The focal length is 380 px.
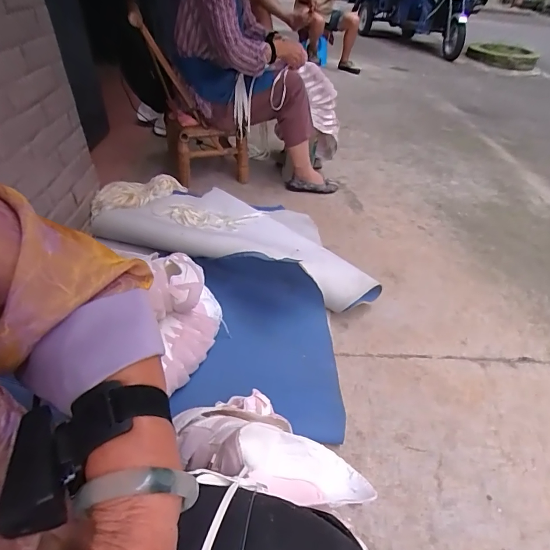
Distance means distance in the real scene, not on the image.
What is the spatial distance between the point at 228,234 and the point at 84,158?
0.547m

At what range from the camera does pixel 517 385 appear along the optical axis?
95.1cm

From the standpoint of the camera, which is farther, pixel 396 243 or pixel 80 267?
pixel 396 243

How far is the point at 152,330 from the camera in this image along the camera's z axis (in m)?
0.270

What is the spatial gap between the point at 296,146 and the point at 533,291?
99.3cm

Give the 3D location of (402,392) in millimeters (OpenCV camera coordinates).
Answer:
(319, 292, 915)

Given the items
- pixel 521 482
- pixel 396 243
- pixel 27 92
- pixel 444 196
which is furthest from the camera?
pixel 444 196

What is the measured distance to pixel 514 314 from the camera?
1159mm

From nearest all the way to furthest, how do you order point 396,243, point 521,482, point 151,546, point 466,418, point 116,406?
point 151,546 < point 116,406 < point 521,482 < point 466,418 < point 396,243

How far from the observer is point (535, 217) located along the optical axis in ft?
5.446

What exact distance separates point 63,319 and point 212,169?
5.057 feet

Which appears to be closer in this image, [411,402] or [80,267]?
[80,267]

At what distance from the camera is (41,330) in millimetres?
242

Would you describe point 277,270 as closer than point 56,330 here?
No

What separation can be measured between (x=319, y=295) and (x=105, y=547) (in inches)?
34.53

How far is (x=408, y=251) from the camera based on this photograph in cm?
137.5

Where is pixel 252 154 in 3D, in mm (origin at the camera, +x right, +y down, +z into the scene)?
(-105, -580, 1836)

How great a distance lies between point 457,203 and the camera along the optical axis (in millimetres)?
1626

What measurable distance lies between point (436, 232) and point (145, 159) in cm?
132.9

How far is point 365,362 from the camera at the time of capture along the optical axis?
98.7 cm

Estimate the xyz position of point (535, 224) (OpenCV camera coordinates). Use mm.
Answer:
(1143, -224, 1625)

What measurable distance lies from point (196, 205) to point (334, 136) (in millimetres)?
658

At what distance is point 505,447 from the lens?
0.822m
